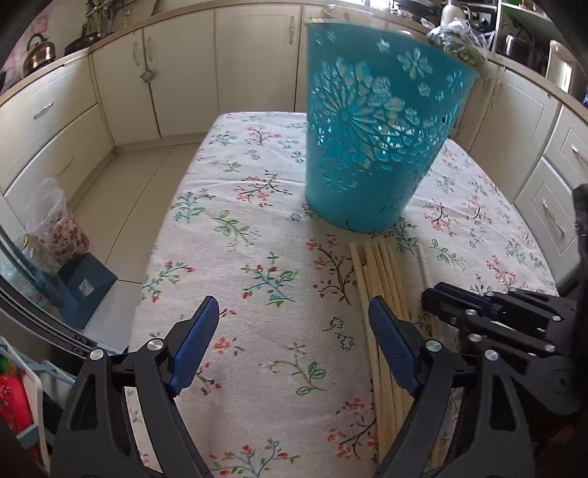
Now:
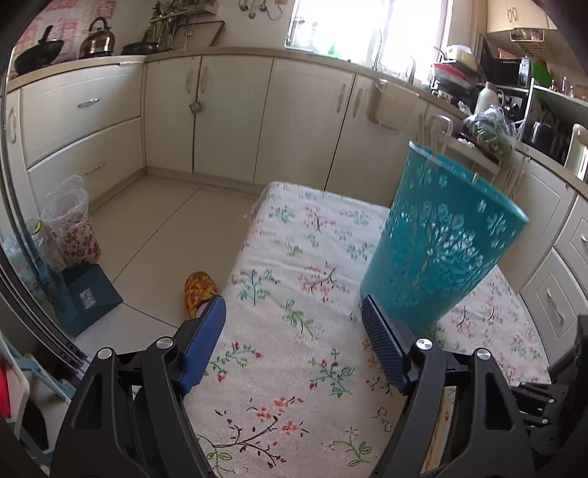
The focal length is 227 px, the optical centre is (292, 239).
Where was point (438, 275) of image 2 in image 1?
[366, 141]
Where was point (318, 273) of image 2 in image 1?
[256, 182]
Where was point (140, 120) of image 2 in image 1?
[98, 106]
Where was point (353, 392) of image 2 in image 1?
[297, 299]
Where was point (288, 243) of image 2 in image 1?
[226, 161]
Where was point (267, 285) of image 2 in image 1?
[201, 202]
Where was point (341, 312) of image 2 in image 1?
[281, 215]
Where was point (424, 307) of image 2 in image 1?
[368, 189]
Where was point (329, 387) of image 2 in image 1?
[266, 295]
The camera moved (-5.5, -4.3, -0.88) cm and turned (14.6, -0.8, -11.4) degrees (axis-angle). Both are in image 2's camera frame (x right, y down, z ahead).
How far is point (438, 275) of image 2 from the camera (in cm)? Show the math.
In image 1: (366, 141)
Lens distortion: too large to triangulate
Estimated depth: about 14.4 cm
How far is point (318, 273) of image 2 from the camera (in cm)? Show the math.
In image 1: (256, 182)
Lens distortion: small
With the camera's turn undone = (256, 182) rotated by (-14.6, 0.8, 11.4) degrees = (266, 235)
Shift in x = 266 - 318 = -52 px
Pixels from centre = 266 - 292 = -26 px
Depth = (focal length * move right - pixels from centre * move ahead) / shift = (227 * (-5.5) - (-26) * (-0.88)) / (-52) = (-1248.5 - 22.88) / (-52) = -1271.38 / (-52) = 24.4 cm
